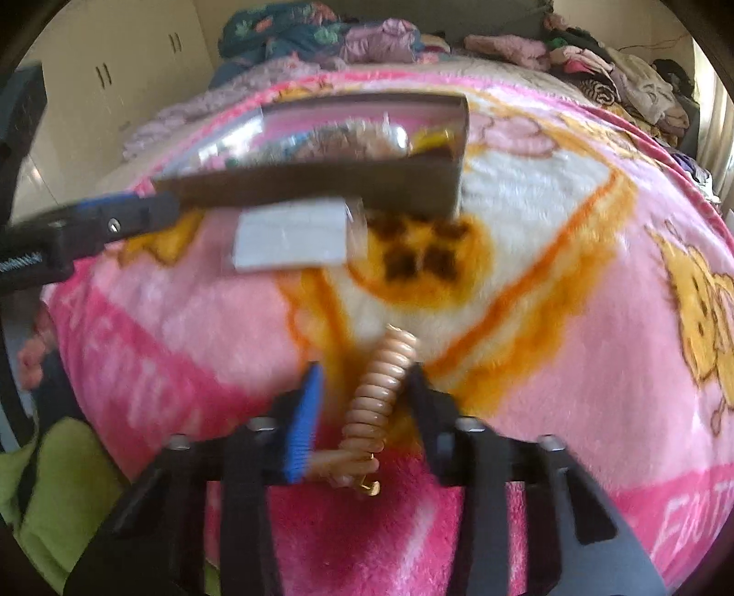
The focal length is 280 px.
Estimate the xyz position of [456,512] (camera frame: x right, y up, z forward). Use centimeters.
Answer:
(3.6, -8.3, 8.3)

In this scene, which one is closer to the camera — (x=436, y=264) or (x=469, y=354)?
(x=469, y=354)

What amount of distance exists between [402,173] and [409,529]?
6.92 inches

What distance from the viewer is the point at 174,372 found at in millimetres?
135

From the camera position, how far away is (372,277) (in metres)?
0.155

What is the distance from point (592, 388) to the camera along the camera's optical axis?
0.097 m

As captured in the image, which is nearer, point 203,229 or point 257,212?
point 257,212

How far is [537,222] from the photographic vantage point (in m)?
0.159

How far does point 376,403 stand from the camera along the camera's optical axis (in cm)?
10.6

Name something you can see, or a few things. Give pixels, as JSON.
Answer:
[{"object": "wardrobe", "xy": [101, 78]}, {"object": "peach beaded bracelet", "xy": [381, 381]}]

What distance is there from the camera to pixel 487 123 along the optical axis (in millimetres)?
287

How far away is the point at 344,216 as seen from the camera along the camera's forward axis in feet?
0.518

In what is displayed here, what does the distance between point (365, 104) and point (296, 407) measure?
36.7 centimetres

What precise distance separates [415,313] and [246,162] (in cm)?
19.4

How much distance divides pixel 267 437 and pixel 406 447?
0.190ft

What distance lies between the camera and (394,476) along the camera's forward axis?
0.314 feet

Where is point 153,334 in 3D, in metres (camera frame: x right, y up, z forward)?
(-0.145, -0.023, 0.153)

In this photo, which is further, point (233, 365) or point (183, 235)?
point (183, 235)
